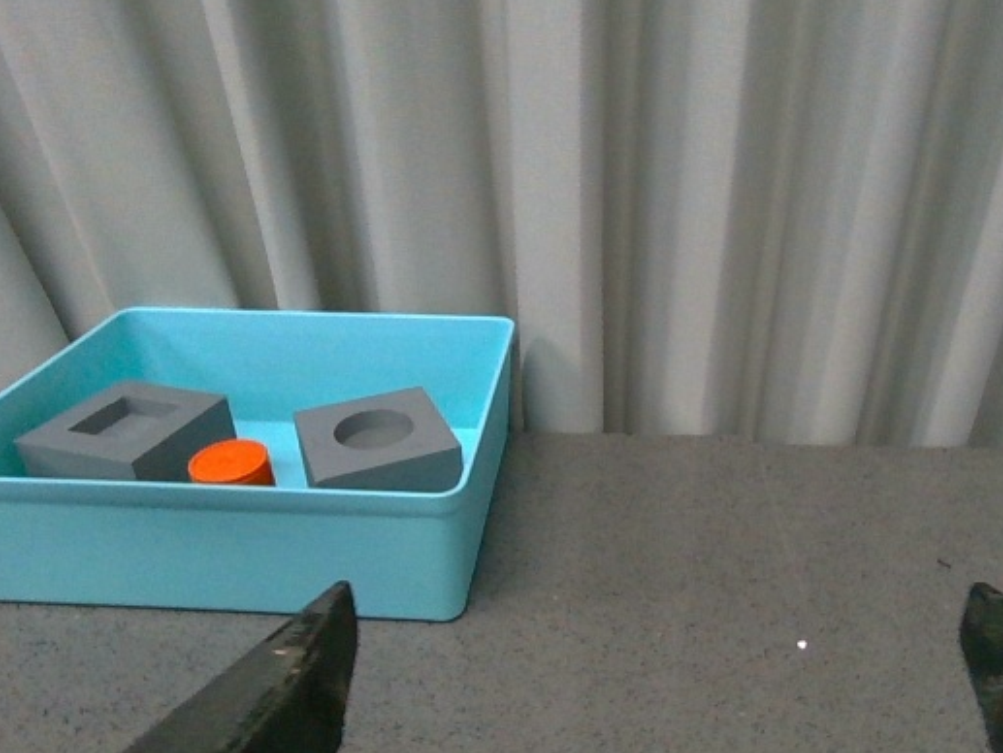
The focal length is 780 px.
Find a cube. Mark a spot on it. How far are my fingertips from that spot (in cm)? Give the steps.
Where the fingertips would meet: pixel (639, 601), depth ~ 10.0 cm
Cube: pixel (390, 439), depth ~ 50.9 cm
Forward = object depth - fingertip depth = 50.9 - 10.0 = 40.9 cm
Right of the fingertips ~ -13.2 cm
Down from the fingertips ~ -1.5 cm
Straight-line distance = sqrt(forward**2 + right**2 + down**2) = sqrt(40.9**2 + (-13.2)**2 + (-1.5)**2) = 43.0 cm
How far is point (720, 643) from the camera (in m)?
0.450
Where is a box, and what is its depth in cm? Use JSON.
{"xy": [123, 544], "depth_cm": 43.8}
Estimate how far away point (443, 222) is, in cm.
59.7
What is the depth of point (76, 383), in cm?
56.2
